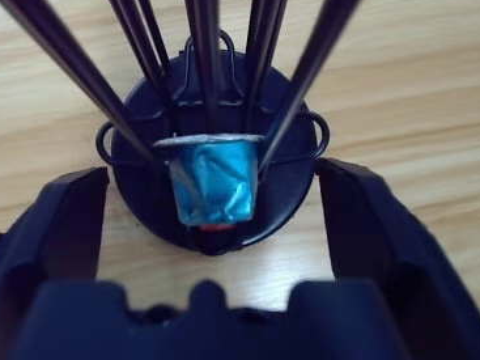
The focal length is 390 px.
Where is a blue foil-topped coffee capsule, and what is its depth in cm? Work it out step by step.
Pixel: (211, 165)
Opposite edges: (207, 135), (207, 227)
Size in the image = 227 - 135 = 92 px
Actual size: about 3.4 cm
Distance = focal length * actual size / size in the image = 390 * 3.4 / 92 = 14.4 cm
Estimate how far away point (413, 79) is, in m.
0.217
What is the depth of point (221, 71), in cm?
21.2
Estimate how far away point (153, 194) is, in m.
0.205
